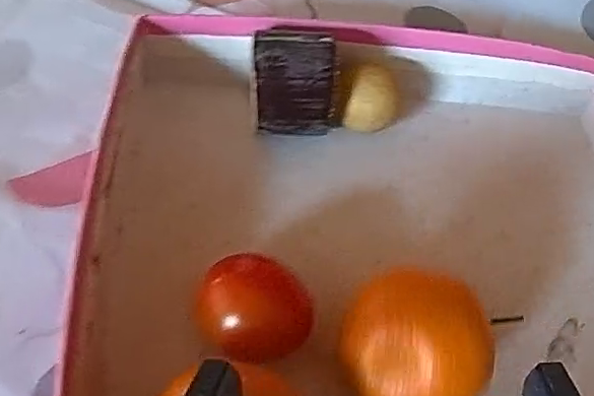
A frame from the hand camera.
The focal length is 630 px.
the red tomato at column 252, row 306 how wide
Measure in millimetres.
~31 mm
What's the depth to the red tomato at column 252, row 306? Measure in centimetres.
~15.5 cm
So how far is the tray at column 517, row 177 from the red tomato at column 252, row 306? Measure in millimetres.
~119 mm
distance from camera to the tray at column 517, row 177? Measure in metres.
~0.231 m
